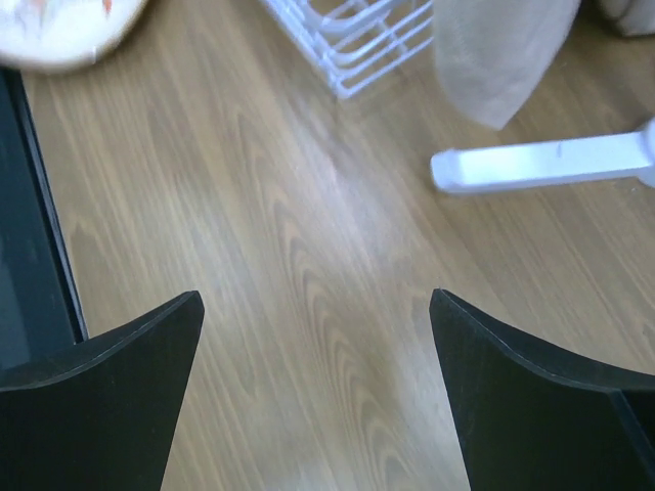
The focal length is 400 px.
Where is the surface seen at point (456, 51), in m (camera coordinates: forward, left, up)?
(0.178, -0.056, 0.087)

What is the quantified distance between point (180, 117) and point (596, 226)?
0.364 meters

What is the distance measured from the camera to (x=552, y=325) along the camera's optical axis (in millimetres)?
297

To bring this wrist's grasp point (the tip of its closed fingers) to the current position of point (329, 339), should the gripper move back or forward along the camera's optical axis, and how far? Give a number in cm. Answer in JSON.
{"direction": "forward", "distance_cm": 16.0}

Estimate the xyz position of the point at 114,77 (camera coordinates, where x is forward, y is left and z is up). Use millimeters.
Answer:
(382, 208, 164)

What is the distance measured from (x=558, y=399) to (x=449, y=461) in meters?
0.255

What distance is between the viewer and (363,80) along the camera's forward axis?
13.87 inches

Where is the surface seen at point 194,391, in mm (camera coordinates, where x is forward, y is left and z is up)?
(308, 104, -111)

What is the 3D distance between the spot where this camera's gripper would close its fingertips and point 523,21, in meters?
0.137

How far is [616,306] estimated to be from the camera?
0.972 feet

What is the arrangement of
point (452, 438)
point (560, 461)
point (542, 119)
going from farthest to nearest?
1. point (542, 119)
2. point (452, 438)
3. point (560, 461)

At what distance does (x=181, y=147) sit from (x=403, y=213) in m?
0.204

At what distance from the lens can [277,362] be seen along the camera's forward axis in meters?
0.308

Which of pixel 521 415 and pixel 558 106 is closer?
pixel 521 415

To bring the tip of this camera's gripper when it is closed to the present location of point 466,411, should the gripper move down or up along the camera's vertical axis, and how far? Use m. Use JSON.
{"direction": "down", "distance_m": 0.026}

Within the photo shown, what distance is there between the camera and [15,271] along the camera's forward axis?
0.344m

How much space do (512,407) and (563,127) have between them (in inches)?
12.72

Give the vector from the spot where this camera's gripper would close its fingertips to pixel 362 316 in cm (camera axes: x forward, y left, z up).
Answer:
(16.1, -3.1, -3.4)

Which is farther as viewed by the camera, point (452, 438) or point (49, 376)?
point (452, 438)

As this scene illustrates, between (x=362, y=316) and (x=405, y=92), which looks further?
(x=405, y=92)

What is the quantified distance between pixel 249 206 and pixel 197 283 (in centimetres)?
7.7

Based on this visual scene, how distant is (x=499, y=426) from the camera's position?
0.089 m

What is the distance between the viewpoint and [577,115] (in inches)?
13.13

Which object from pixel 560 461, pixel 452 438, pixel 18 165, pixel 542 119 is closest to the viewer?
pixel 560 461

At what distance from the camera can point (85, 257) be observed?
0.341 meters

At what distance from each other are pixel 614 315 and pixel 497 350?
10.67 inches

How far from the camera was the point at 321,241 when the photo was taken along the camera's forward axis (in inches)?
12.87
